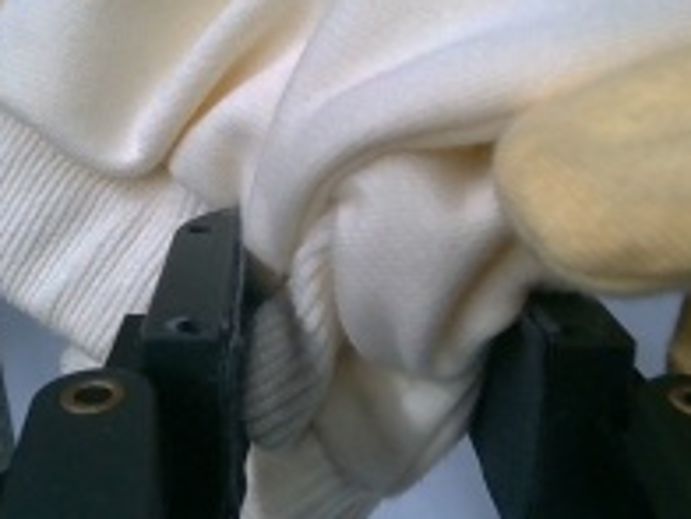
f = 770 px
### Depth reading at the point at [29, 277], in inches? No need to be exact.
5 inches.

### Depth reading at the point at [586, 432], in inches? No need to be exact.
3 inches.

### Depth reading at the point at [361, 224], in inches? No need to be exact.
4 inches.

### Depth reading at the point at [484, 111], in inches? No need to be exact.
3 inches.

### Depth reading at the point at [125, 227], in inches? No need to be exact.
5 inches.

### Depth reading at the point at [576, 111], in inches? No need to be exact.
3 inches.

